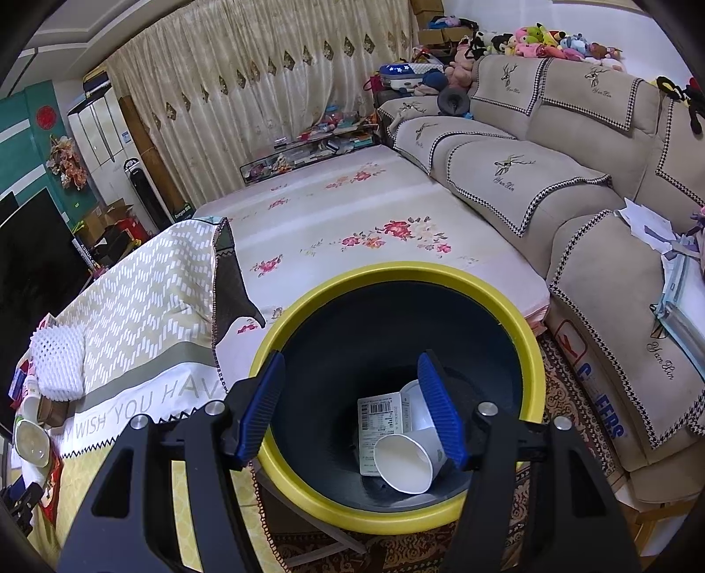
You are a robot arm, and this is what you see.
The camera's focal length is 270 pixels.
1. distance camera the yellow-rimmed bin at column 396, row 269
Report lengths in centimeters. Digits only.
25.9
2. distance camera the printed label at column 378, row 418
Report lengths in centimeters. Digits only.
33.2
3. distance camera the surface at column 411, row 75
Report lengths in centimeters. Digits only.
154.5
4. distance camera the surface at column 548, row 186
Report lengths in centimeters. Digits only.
64.9
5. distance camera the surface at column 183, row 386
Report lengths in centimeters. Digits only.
16.1
